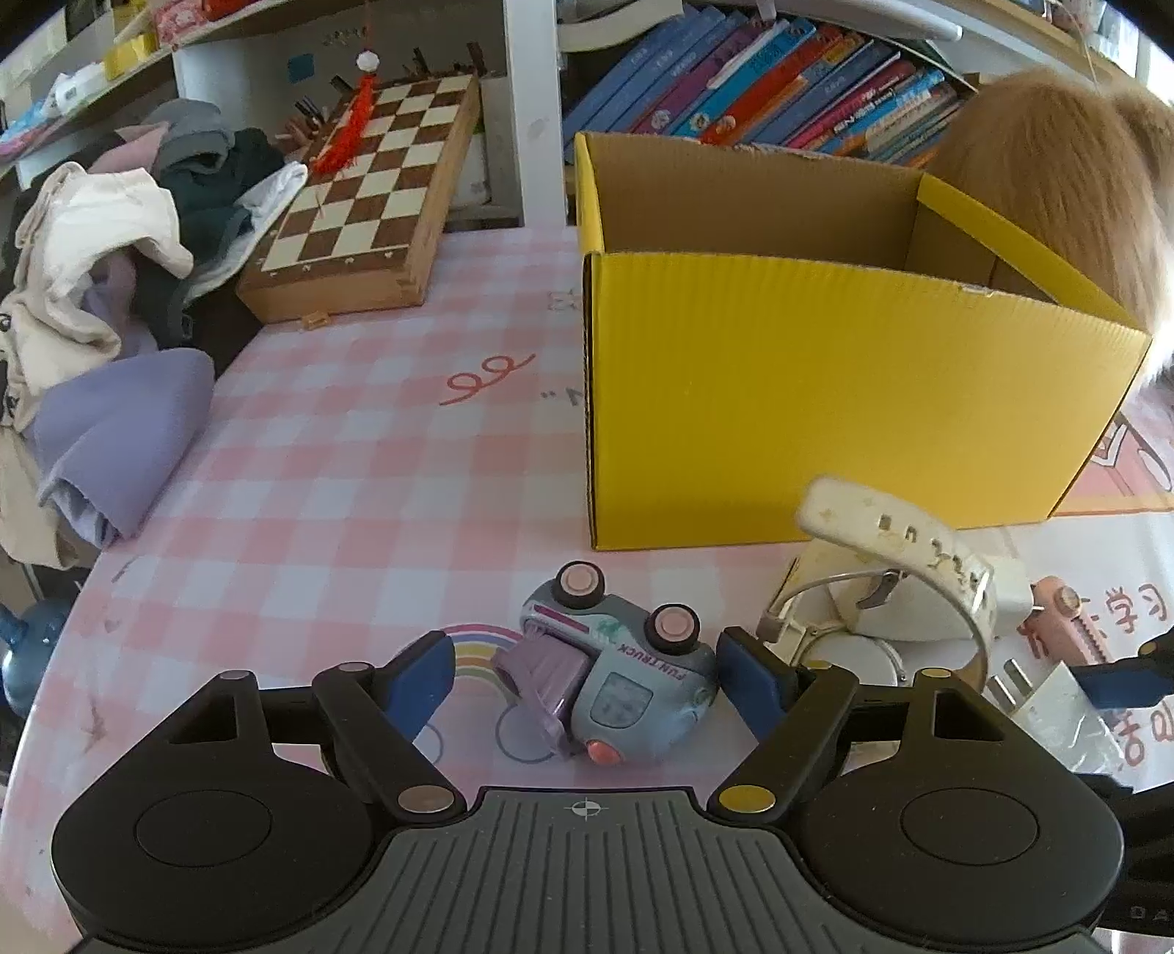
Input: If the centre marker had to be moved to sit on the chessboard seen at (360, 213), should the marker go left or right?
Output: Left.
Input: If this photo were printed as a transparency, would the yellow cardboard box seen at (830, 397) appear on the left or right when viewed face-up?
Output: Right.
